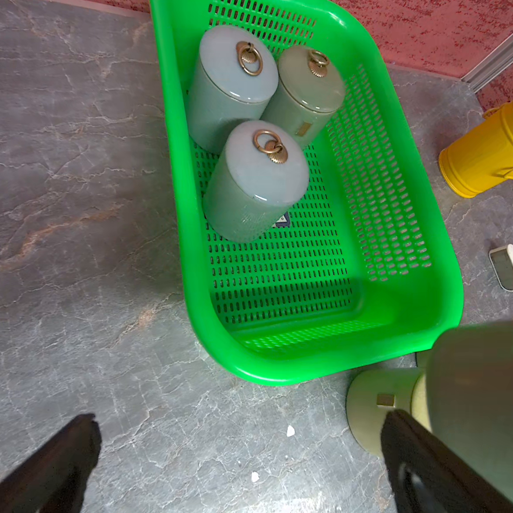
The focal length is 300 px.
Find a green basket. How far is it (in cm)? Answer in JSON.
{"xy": [338, 294], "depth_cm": 34.6}
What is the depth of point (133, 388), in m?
0.247
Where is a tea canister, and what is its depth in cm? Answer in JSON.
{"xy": [236, 76], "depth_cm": 26.5}
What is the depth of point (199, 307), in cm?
18.6
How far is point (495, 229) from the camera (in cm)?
50.6
